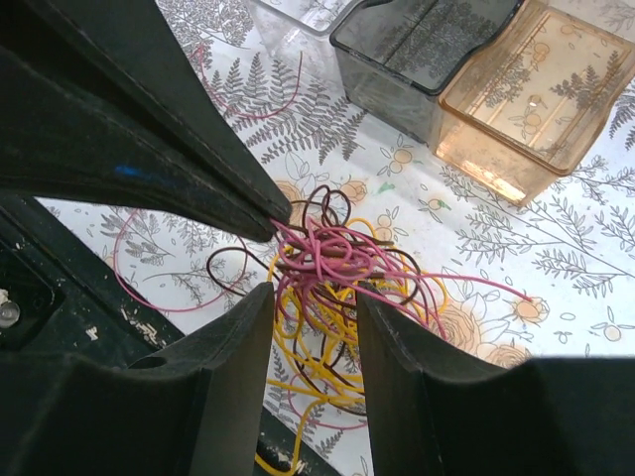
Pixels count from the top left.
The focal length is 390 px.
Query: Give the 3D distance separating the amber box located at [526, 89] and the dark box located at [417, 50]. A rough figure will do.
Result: 9 centimetres
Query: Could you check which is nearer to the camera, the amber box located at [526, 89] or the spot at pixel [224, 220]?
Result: the spot at pixel [224, 220]
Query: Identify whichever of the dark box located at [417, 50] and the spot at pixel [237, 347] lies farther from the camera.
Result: the dark box located at [417, 50]
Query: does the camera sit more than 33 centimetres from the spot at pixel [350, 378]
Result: no
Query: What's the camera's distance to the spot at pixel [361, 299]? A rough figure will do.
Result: 13 centimetres
